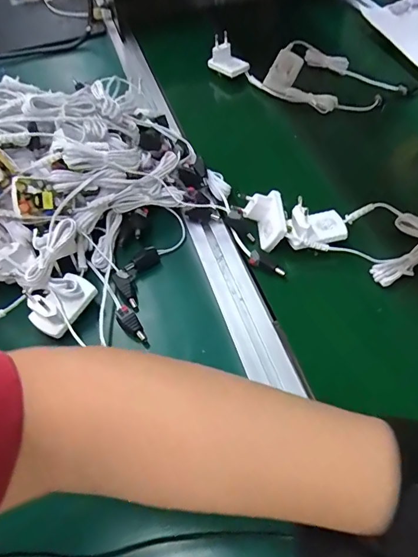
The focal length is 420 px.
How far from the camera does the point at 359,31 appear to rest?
2.560 feet

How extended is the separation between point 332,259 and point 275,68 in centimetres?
32.5

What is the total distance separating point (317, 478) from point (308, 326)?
25.2cm

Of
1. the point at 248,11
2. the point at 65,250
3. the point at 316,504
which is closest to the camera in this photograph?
the point at 316,504

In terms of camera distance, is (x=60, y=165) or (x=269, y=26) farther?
(x=269, y=26)

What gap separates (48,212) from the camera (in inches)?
16.10

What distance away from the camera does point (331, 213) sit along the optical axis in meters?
0.447

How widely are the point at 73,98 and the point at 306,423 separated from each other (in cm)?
38.2

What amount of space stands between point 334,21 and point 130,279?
39.33 inches

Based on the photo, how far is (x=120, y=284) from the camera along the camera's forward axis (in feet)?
1.365

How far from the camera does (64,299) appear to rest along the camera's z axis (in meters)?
0.383

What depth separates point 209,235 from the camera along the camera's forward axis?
0.468 metres

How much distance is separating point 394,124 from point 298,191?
0.655 ft

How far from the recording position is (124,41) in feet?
2.423

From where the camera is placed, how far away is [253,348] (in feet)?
1.248

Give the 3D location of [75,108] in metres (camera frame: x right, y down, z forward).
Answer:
(-0.136, -0.173, 0.432)

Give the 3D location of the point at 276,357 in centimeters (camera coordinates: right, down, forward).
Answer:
(6.3, 7.2, 38.5)

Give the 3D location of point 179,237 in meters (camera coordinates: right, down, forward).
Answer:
(-0.032, -0.044, 0.452)

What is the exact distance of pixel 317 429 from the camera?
0.693 ft

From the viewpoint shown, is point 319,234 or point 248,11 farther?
point 248,11

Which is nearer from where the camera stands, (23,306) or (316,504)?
(316,504)

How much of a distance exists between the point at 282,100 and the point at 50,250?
43.5 centimetres

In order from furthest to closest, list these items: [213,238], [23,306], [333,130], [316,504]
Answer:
[333,130] > [213,238] > [23,306] > [316,504]
